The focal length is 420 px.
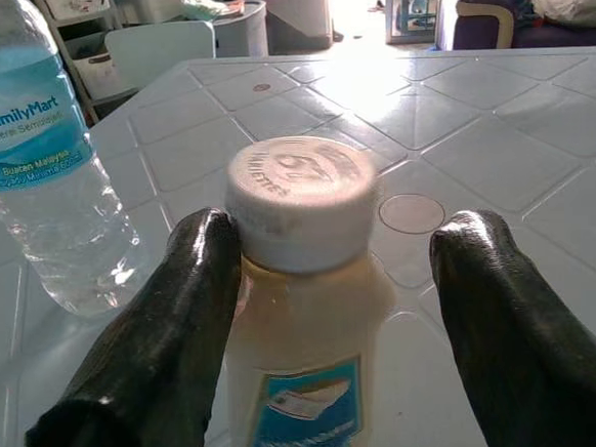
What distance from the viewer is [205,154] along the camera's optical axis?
0.408 metres

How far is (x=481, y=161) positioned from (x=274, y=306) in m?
0.304

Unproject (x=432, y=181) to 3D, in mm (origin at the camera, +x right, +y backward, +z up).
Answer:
(109, -331, 34)

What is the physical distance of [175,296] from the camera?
6.7 cm

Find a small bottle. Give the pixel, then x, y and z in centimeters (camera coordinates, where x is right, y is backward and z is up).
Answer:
[302, 326], at (0.1, -10.3, -2.6)

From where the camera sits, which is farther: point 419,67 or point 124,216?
point 419,67

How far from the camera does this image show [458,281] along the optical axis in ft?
0.271

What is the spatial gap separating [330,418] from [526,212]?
235mm

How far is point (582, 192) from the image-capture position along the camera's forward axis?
300 mm

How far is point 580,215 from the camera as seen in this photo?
0.281 metres

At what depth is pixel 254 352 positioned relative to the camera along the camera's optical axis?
0.108 metres

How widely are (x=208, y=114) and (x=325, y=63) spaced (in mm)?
200

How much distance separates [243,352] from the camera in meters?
0.109

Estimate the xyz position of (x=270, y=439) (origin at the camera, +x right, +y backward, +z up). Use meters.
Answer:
(-0.008, -0.128, -0.067)

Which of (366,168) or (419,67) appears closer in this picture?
(366,168)

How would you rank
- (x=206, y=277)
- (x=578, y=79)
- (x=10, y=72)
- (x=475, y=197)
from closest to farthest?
1. (x=206, y=277)
2. (x=10, y=72)
3. (x=475, y=197)
4. (x=578, y=79)

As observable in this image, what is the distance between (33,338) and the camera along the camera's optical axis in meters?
0.250

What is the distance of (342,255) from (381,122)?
356 millimetres
